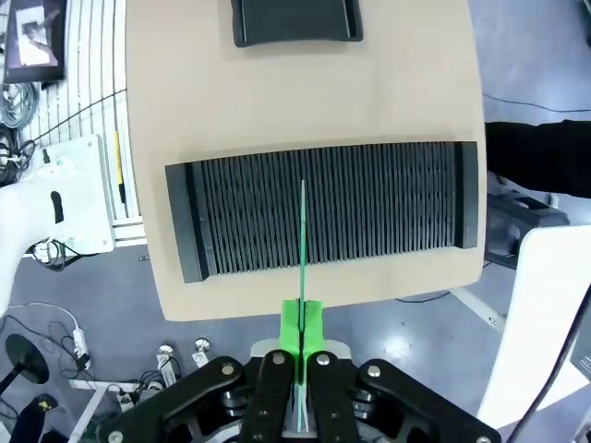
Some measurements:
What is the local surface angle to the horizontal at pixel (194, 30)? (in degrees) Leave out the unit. 0
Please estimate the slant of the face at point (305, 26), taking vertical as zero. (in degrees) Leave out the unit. 89
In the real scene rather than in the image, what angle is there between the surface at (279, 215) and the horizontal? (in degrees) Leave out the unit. 3
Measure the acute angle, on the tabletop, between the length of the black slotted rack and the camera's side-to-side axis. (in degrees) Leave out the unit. 5
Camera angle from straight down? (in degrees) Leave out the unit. 13
